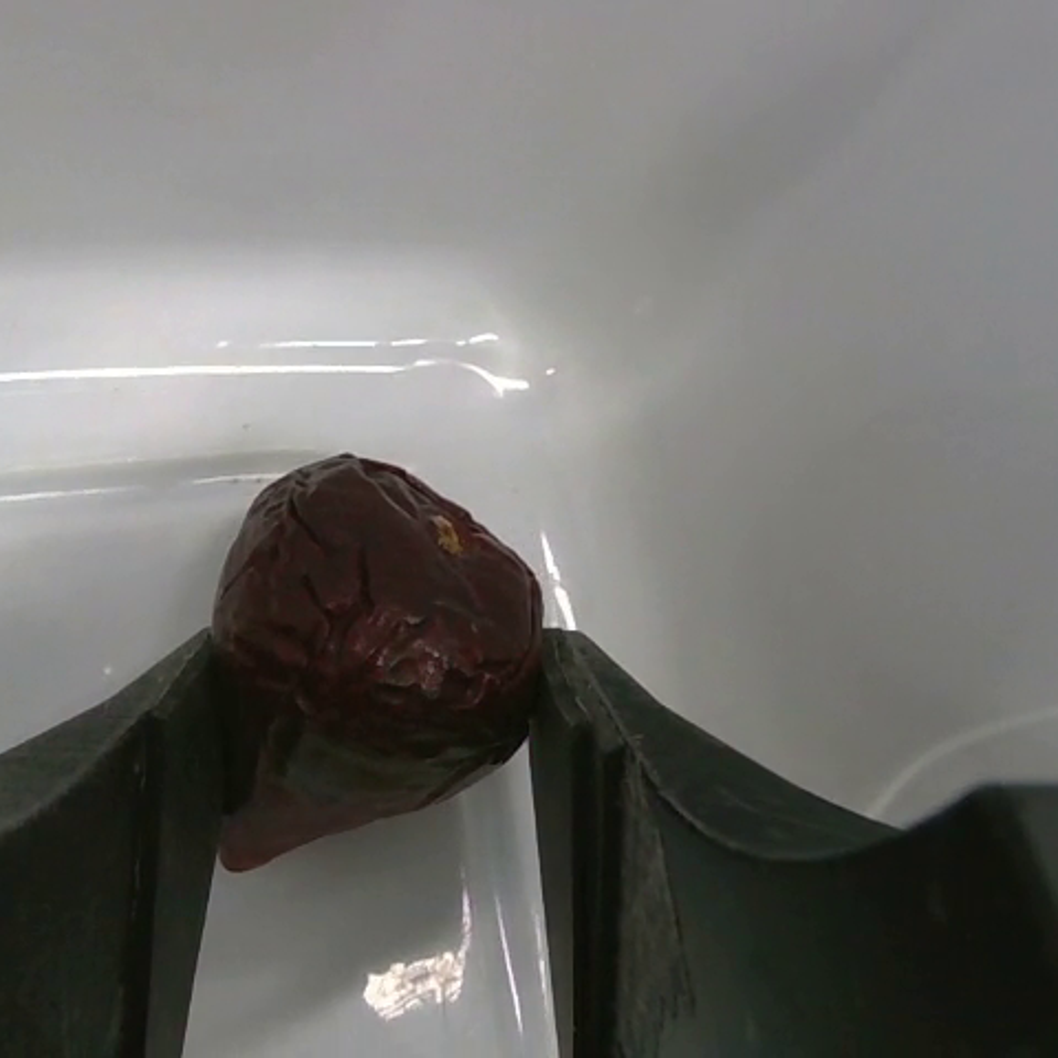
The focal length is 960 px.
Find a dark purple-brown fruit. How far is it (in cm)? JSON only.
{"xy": [375, 629], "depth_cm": 11.8}
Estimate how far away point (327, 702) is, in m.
0.118
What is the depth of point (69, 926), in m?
0.075
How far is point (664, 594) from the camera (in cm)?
16.9
